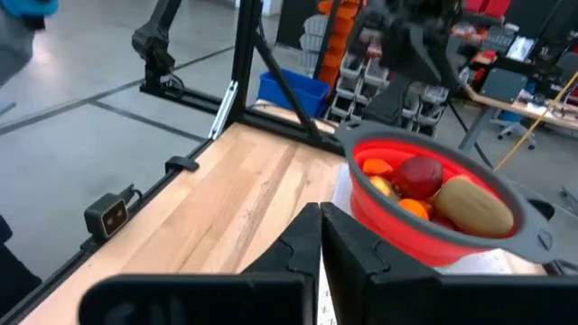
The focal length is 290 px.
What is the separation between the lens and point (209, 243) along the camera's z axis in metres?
0.44

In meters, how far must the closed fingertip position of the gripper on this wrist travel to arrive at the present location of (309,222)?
0.03

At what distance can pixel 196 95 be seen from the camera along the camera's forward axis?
31.28 inches

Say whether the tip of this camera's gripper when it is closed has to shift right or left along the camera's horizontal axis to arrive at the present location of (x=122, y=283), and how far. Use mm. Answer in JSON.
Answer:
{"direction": "left", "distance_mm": 31}

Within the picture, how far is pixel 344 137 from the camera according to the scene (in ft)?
1.09

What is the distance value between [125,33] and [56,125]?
2349 mm

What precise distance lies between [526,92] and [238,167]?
7.738 feet

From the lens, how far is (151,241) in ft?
1.38

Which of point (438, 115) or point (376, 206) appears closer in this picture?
point (376, 206)

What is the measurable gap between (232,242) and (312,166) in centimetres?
28.6

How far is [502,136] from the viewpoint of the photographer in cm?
353.2

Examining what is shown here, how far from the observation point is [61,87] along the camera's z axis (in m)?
2.36

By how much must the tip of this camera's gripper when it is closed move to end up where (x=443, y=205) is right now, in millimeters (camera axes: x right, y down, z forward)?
(146, 24, 188)

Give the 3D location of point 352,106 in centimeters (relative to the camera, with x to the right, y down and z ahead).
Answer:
(47.8, -45.0, 226.0)

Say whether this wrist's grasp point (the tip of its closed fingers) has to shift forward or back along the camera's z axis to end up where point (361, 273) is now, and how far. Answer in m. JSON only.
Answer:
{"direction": "back", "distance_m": 0.048}

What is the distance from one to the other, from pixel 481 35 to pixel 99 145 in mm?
2565

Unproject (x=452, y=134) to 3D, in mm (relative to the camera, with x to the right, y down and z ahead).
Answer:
(1852, -345, 3319)

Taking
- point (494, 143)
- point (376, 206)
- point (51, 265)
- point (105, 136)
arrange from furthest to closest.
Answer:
point (494, 143), point (105, 136), point (51, 265), point (376, 206)

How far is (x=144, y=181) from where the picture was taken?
168.9cm

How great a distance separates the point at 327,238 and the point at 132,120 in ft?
8.01

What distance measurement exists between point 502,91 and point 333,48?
131.7 centimetres

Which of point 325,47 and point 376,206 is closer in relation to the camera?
point 376,206

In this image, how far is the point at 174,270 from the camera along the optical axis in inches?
15.42

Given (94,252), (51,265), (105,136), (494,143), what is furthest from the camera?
(494,143)

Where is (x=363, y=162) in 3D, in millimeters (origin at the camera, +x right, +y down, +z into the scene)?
(90, -2, 364)

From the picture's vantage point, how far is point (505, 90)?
74.57 inches

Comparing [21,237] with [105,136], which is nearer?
[21,237]
